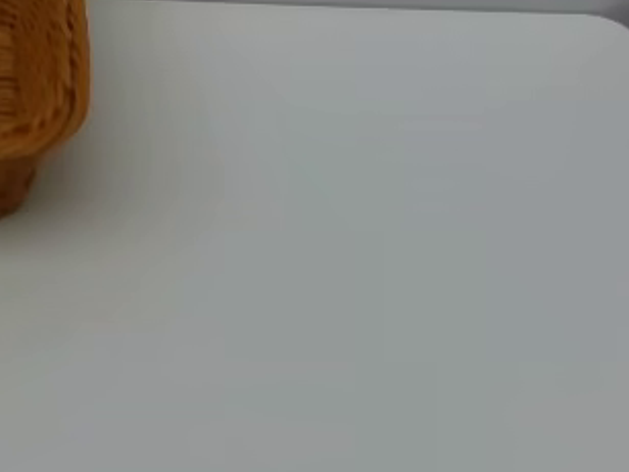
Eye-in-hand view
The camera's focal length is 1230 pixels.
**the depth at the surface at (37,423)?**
I'd say 460 mm.

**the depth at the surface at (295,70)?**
I'd say 649 mm.

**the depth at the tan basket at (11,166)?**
I'd say 491 mm.

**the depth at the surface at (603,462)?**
I'd say 484 mm.

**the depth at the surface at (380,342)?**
I'd say 515 mm.

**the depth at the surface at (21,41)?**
I'd say 597 mm.

